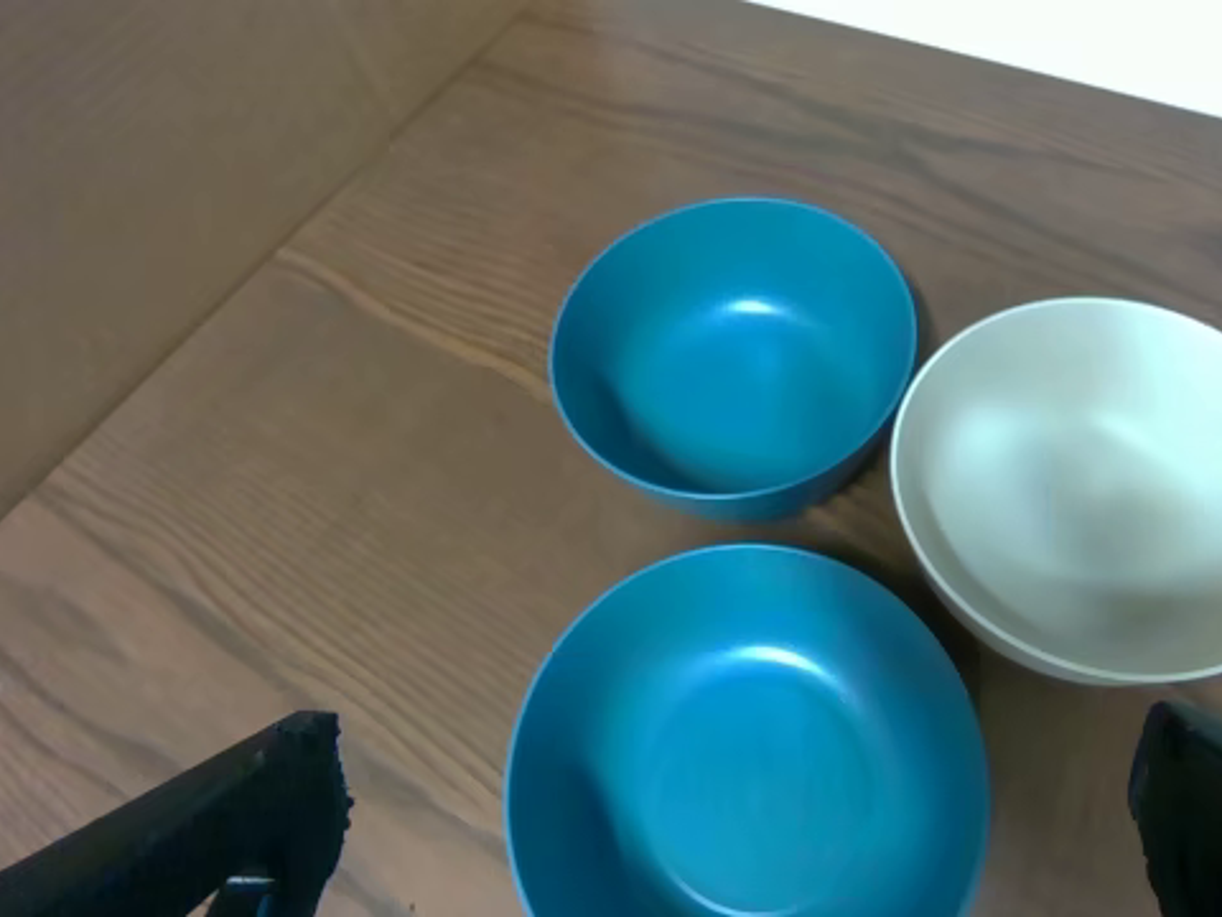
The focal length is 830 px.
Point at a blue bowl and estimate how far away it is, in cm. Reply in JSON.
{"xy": [747, 765], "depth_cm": 34.1}
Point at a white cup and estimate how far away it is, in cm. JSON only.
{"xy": [1118, 487], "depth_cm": 38.5}
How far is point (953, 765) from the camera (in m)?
0.29
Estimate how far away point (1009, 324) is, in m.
0.36
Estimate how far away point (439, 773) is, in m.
0.36
